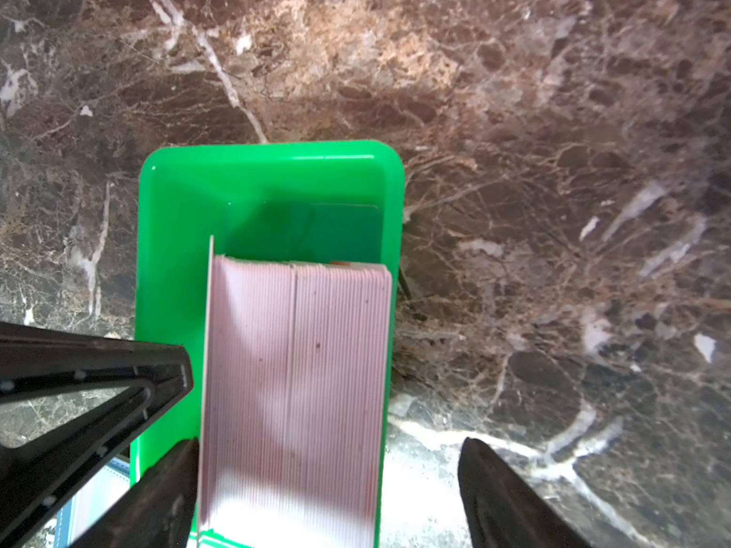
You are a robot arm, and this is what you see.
### To point the jaws dead-on at the green tray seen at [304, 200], how much should they move horizontally and vertically in the gripper's frame? Measure in centimeters.
left by 1.1 and up by 5.2

### What's the z-distance of the green tray from the camera? Measure in centimeters. Leave out the unit.
13.8

